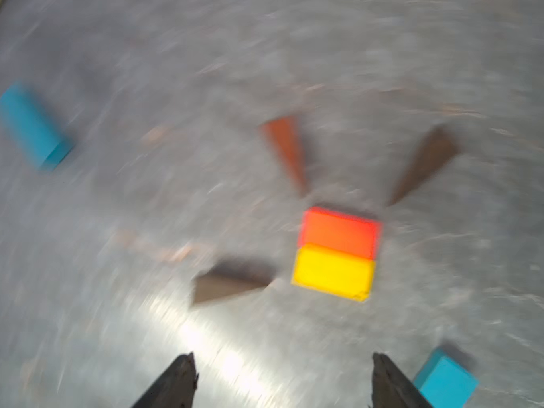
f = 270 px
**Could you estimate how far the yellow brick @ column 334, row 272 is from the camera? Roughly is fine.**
0.22 metres

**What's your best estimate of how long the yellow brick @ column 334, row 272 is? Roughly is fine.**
0.06 metres

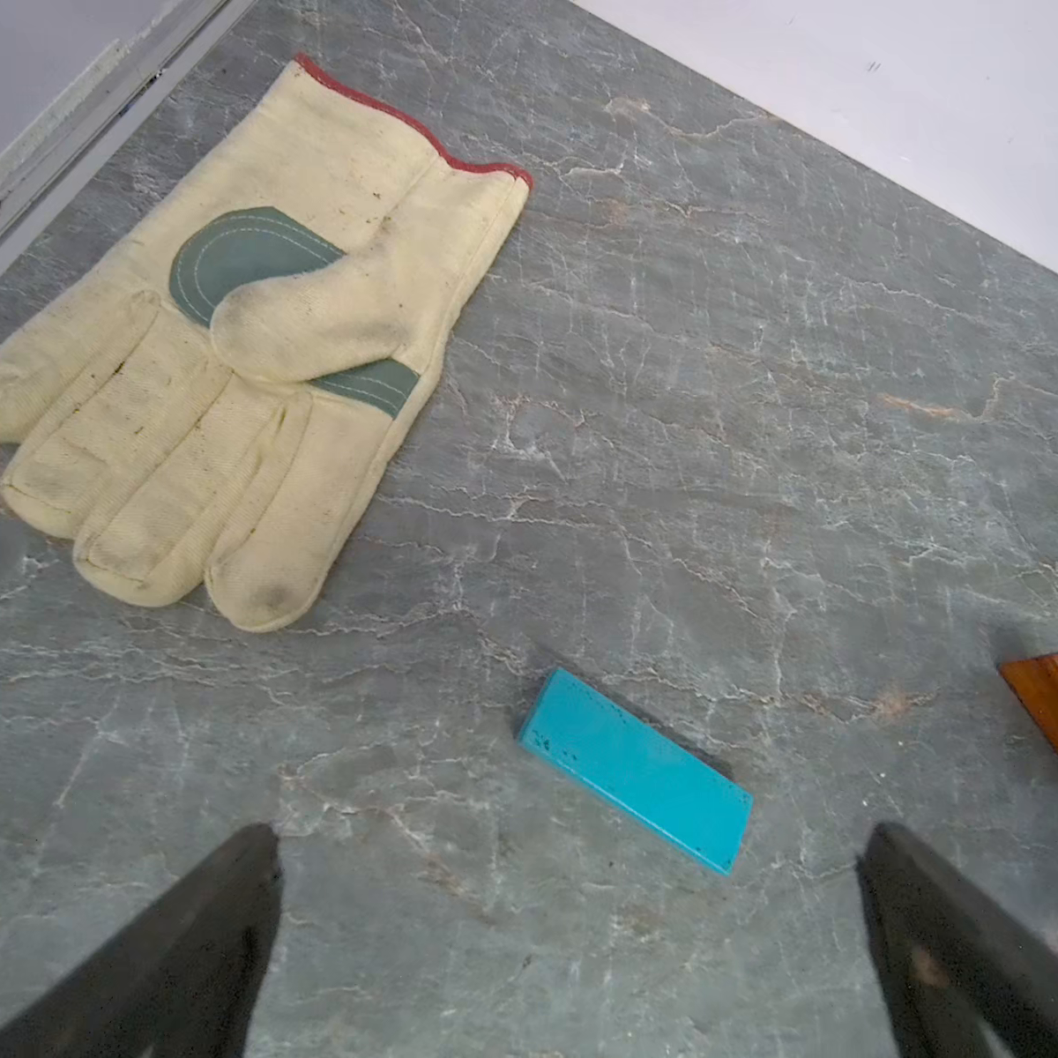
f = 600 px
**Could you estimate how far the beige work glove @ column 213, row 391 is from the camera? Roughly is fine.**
0.23 metres

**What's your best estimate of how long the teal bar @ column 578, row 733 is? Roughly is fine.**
0.09 metres

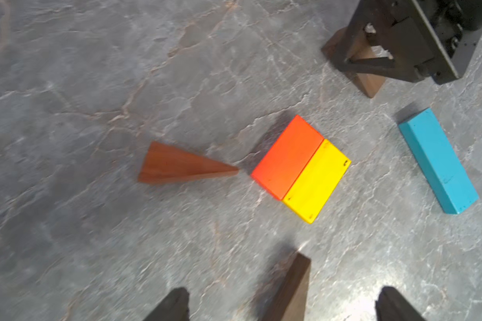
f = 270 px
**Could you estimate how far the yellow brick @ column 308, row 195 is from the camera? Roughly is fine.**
0.20 metres

